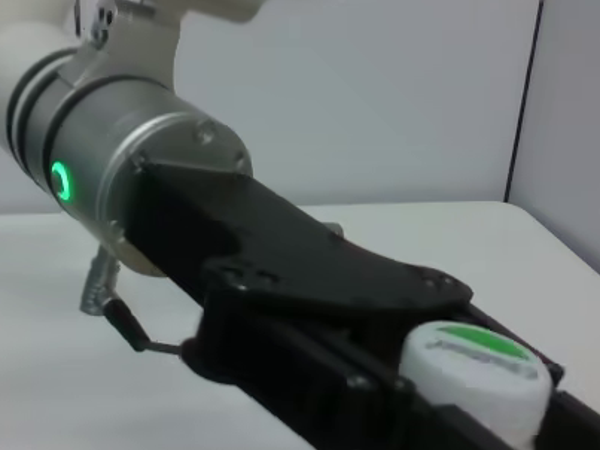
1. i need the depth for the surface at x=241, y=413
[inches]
20.2 in.
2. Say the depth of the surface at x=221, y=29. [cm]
73.4 cm.
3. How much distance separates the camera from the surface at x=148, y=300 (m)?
0.614 m.
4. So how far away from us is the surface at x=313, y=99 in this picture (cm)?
78.5 cm.
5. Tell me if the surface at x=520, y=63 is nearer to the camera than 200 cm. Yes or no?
Yes.
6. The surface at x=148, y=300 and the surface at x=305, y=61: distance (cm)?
26.8 cm.
